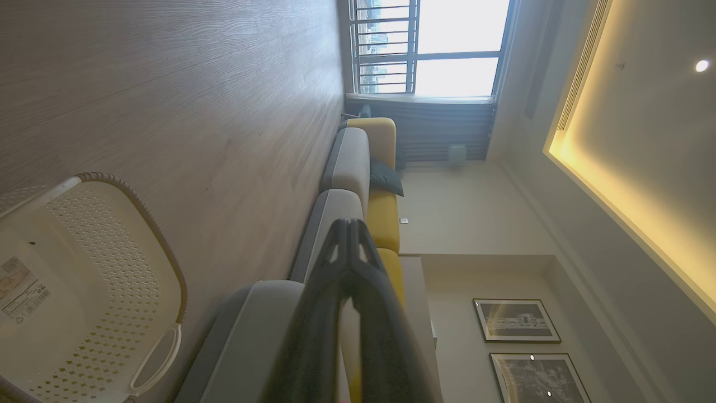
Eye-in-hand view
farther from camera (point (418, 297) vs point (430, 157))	point (430, 157)
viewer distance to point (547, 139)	3.0 meters
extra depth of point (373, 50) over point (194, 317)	2.9 meters
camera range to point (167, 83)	0.6 meters
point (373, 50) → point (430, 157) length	1.7 meters
